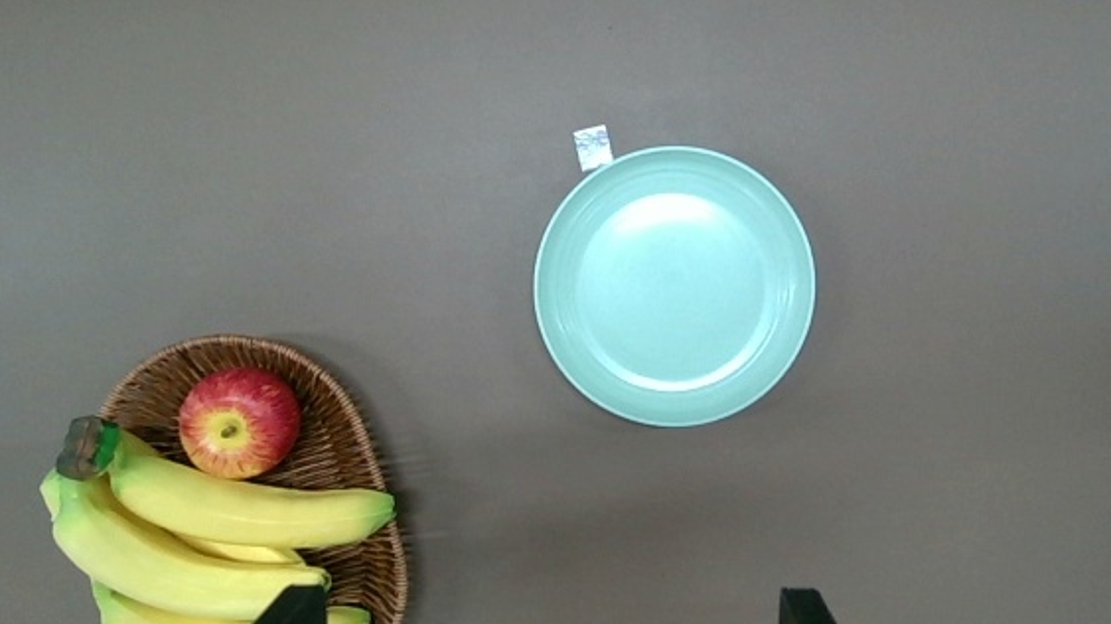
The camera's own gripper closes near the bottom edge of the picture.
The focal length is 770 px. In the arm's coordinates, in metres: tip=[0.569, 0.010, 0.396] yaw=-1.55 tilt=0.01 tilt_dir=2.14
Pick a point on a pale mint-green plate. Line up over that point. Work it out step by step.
Pale mint-green plate: at (675, 285)
Going straight down, the gripper lands at: (594, 351)
Gap right in the picture: about 0.059 m
Gap up in the picture: about 0.046 m
Picture right, in the arm's axes = (cos(yaw), sin(yaw)) = (cos(-1.55), sin(-1.55)) = (0.021, -1.000)
Picture up, in the arm's axes = (-sin(yaw), cos(yaw)) = (1.000, 0.021)
Move = gap right * picture right + gap up * picture up = 0.059 * (0.021, -1.000) + 0.046 * (1.000, 0.021) = (0.047, -0.058) m
Target = tip + move = (0.569, 0.010) + (0.047, -0.058) = (0.616, -0.048) m
Distance to move = sqrt(0.047^2 + (-0.058)^2) = 0.075 m
Lined up before moving (within 0.02 m)? 0.075 >= 0.02, so no
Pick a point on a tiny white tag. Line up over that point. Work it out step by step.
Tiny white tag: at (591, 145)
Going straight down, the gripper lands at: (594, 351)
Gap right in the picture: about -0.001 m
Gap up in the picture: about 0.148 m
Picture right, in the arm's axes = (cos(yaw), sin(yaw)) = (cos(-1.55), sin(-1.55)) = (0.021, -1.000)
Picture up, in the arm's axes = (-sin(yaw), cos(yaw)) = (1.000, 0.021)
Move = gap right * picture right + gap up * picture up = -0.001 * (0.021, -1.000) + 0.148 * (1.000, 0.021) = (0.148, 0.004) m
Target = tip + move = (0.569, 0.010) + (0.148, 0.004) = (0.717, 0.014) m
Distance to move = sqrt(0.148^2 + 0.004^2) = 0.148 m
Lined up before moving (within 0.02 m)? 0.148 >= 0.02, so no
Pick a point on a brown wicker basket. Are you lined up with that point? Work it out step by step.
Brown wicker basket: at (371, 482)
Going straight down, the gripper lands at: (594, 351)
Gap right in the picture: about -0.158 m
Gap up in the picture: about -0.088 m
Picture right, in the arm's axes = (cos(yaw), sin(yaw)) = (cos(-1.55), sin(-1.55)) = (0.021, -1.000)
Picture up, in the arm's axes = (-sin(yaw), cos(yaw)) = (1.000, 0.021)
Move = gap right * picture right + gap up * picture up = -0.158 * (0.021, -1.000) + (-0.088) * (1.000, 0.021) = (-0.091, 0.156) m
Target = tip + move = (0.569, 0.010) + (-0.091, 0.156) = (0.478, 0.166) m
Distance to move = sqrt((-0.091)^2 + 0.156^2) = 0.181 m
Lined up (within 0.02 m)? 0.181 >= 0.02, so no
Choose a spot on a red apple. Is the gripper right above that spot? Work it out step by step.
Red apple: at (237, 419)
Going straight down, the gripper lands at: (594, 351)
Gap right in the picture: about -0.232 m
Gap up in the picture: about -0.032 m
Picture right, in the arm's axes = (cos(yaw), sin(yaw)) = (cos(-1.55), sin(-1.55)) = (0.021, -1.000)
Picture up, in the arm's axes = (-sin(yaw), cos(yaw)) = (1.000, 0.021)
Move = gap right * picture right + gap up * picture up = -0.232 * (0.021, -1.000) + (-0.032) * (1.000, 0.021) = (-0.037, 0.231) m
Target = tip + move = (0.569, 0.010) + (-0.037, 0.231) = (0.532, 0.241) m
Distance to move = sqrt((-0.037)^2 + 0.231^2) = 0.234 m
Lined up (within 0.02 m)? 0.234 >= 0.02, so no
